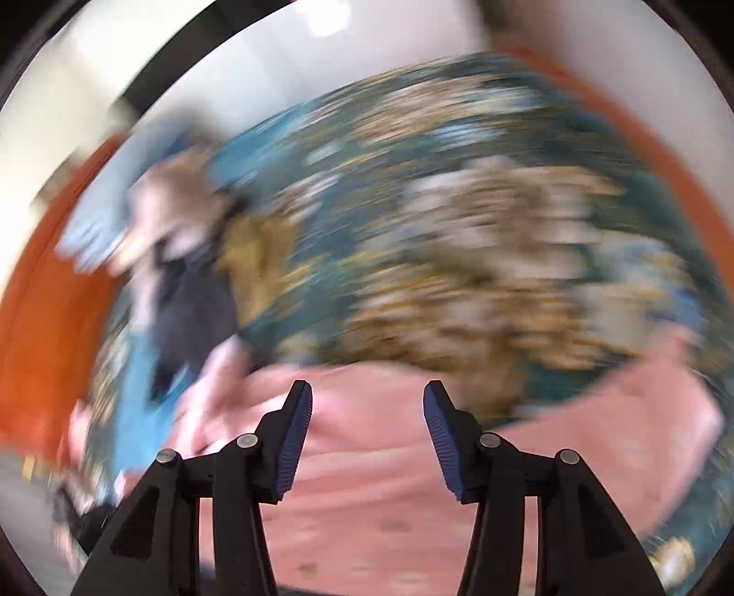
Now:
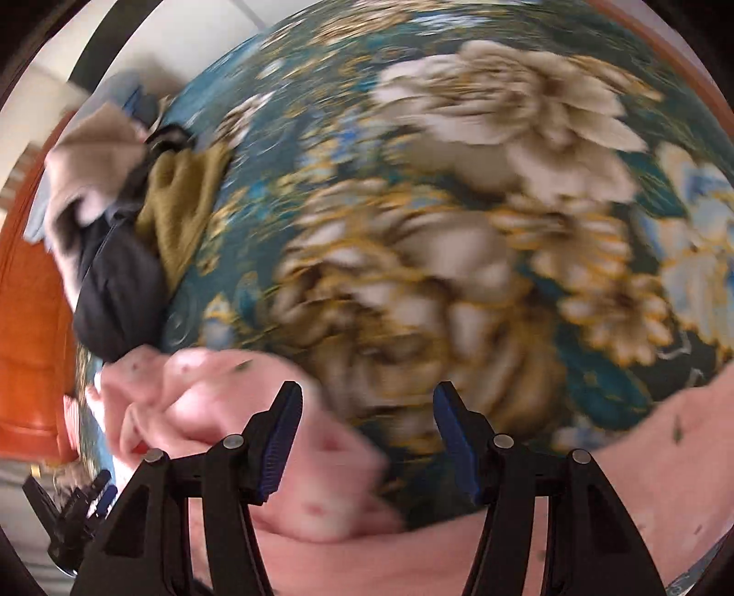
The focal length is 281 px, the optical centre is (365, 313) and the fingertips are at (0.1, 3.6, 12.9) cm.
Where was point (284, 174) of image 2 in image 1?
[342, 257]
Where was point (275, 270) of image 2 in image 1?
[339, 322]
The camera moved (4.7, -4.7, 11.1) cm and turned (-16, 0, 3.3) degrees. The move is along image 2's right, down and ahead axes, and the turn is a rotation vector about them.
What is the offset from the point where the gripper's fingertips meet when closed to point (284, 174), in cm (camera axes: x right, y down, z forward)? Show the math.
Match in image 1: (342, 257)
Lens distortion: too large to triangulate
Depth: about 26.8 cm
Right of the camera: about -8.7 cm
Down from the camera: about -15.0 cm
From the fingertips = (right, down, depth) - fingertips = (-8.7, -15.0, 26.8) - (0.1, 3.6, 12.9) = (-8.8, -18.6, 13.9) cm
Would closing now pinch that exact spot? no
